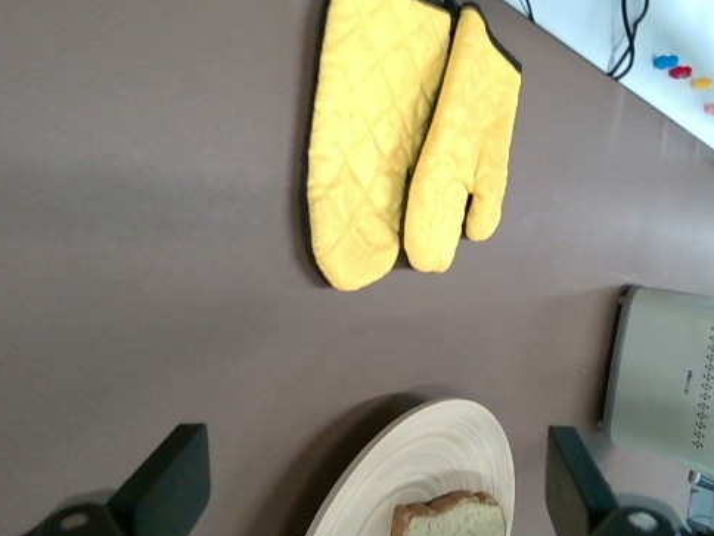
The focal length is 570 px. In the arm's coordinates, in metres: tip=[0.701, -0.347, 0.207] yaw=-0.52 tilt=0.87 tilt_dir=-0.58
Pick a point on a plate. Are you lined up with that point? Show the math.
Plate: at (409, 488)
Where the gripper would land if lowered vertically: (86, 330)
Error right in the image ≈ 0.243 m
Error up in the image ≈ -0.197 m
Image right, in the arm's axes = (cos(yaw), sin(yaw)) = (cos(-0.52), sin(-0.52)) = (0.868, -0.497)
Image up, in the arm's axes = (-sin(yaw), cos(yaw)) = (0.497, 0.868)
Move = error right × image right + error up × image up = 0.243 × (0.868, -0.497) + (-0.197) × (0.497, 0.868) = (0.113, -0.292) m
New position = tip + move = (0.701, -0.347) + (0.113, -0.292) = (0.814, -0.639) m
Length of the move = √(0.113² + (-0.292)²) = 0.313 m
Lined up (within 0.02 m)? 0.313 ≥ 0.02, so no
